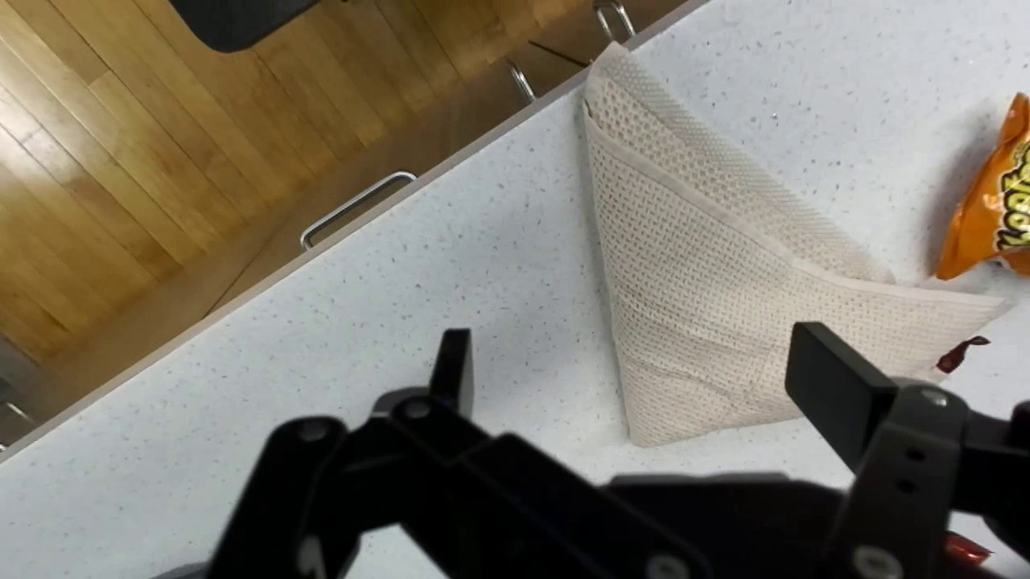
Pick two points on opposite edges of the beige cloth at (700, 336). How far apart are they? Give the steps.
Physical size: about 19.3 cm
Edges: (632, 441), (794, 196)
Apparent size = sqrt((794 - 632)^2 + (441 - 196)^2) = 294 px
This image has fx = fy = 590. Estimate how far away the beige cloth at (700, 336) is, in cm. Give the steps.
Distance from the camera = focal length * physical size / apparent size = 590 * 19.3 / 294 = 38.7 cm
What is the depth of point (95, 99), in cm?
108.2
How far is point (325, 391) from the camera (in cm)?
37.9
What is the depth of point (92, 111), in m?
1.089
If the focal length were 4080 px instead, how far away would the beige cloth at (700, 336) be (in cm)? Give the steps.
Distance from the camera = focal length * physical size / apparent size = 4080 * 19.3 / 294 = 267.8 cm
